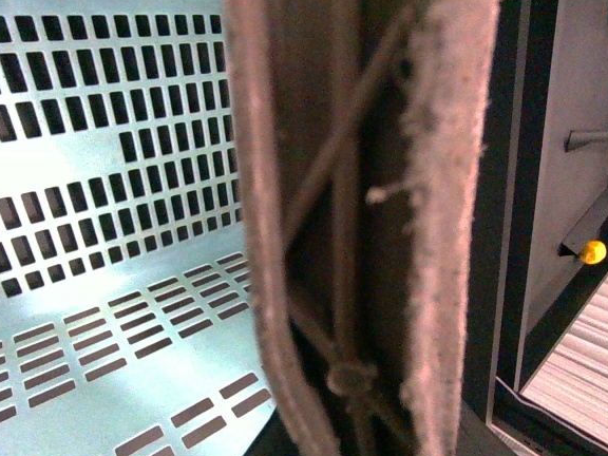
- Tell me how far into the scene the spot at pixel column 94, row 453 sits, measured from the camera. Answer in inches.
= 8.4
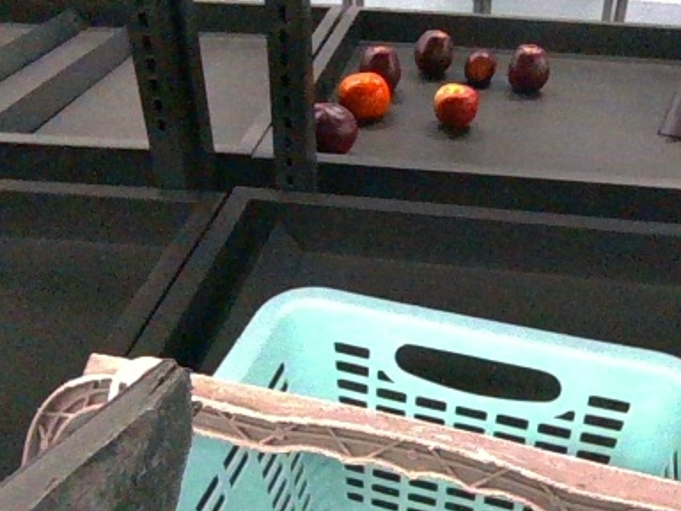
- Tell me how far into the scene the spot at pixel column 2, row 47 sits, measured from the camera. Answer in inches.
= 56.0
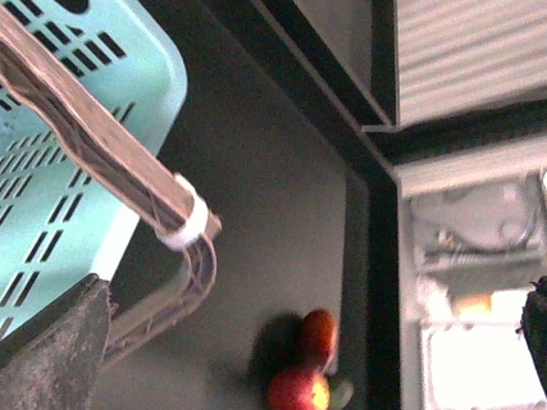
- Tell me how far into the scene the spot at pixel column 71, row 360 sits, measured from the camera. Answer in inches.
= 3.3
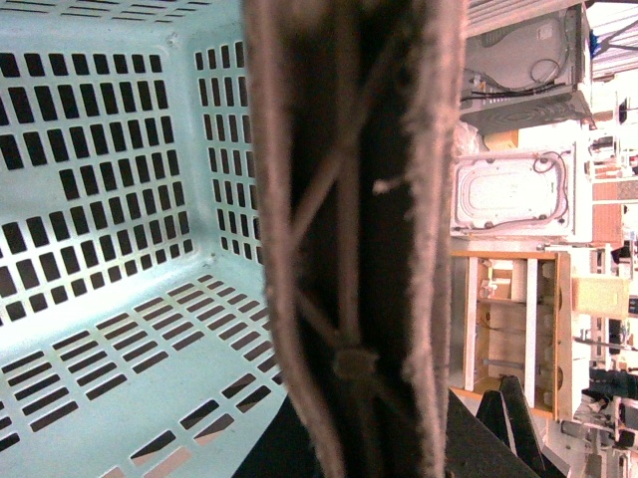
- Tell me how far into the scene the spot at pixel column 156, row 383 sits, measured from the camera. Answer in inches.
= 10.2
